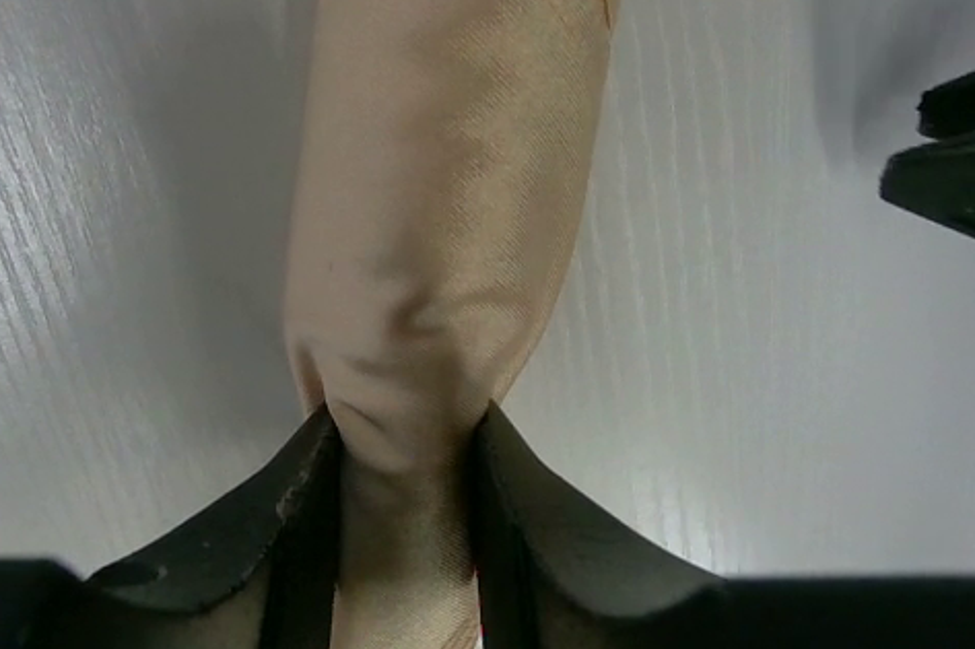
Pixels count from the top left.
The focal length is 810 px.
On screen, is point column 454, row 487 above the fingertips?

No.

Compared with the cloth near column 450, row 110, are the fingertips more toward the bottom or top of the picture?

The fingertips are nearer the bottom of the picture than the cloth near column 450, row 110.

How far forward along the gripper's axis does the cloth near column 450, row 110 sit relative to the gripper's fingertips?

11mm along the approach axis.

